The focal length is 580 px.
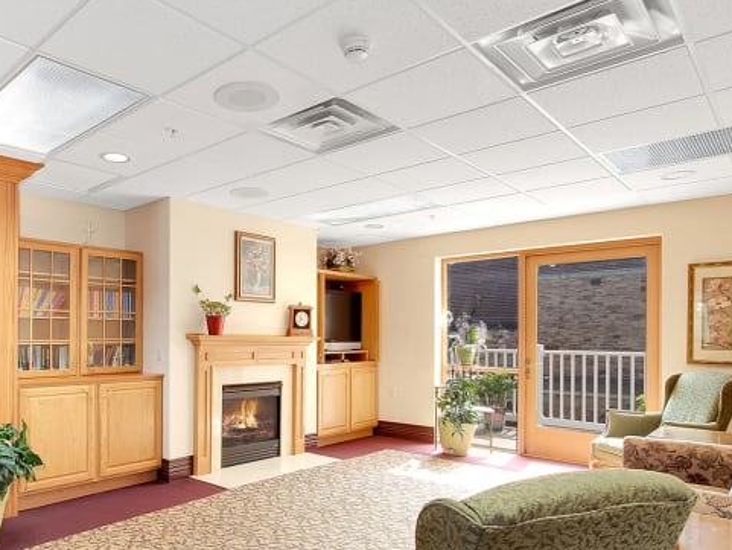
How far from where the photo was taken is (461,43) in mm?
2744

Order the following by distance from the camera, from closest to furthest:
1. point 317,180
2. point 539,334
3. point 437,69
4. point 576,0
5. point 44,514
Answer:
point 576,0
point 437,69
point 44,514
point 317,180
point 539,334

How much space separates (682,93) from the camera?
3.52m

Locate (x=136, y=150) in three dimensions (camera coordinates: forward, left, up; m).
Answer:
(3.75, 1.58, 0.84)

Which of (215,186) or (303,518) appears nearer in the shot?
(303,518)

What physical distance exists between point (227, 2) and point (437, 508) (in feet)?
6.39

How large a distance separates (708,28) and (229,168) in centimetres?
284

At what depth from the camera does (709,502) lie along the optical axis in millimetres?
2660

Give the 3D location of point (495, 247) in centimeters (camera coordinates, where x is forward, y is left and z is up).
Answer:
(706, -135, 26)

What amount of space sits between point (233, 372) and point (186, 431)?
2.51 ft

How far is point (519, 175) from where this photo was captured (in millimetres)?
4939

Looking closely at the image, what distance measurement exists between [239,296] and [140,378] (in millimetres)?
1374

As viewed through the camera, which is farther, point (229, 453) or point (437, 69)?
point (229, 453)

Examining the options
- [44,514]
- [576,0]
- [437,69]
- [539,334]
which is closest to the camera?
[576,0]

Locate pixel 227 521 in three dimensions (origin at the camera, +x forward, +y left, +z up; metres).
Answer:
(3.88, 1.01, -1.78)

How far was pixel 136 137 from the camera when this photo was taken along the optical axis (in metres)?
3.53

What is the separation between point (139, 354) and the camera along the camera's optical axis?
5.23 meters

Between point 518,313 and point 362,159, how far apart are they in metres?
3.46

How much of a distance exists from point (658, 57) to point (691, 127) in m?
1.16

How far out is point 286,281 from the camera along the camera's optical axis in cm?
643

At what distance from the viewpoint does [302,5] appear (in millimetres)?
2323

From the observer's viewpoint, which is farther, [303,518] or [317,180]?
[317,180]

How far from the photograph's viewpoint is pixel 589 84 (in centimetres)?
331
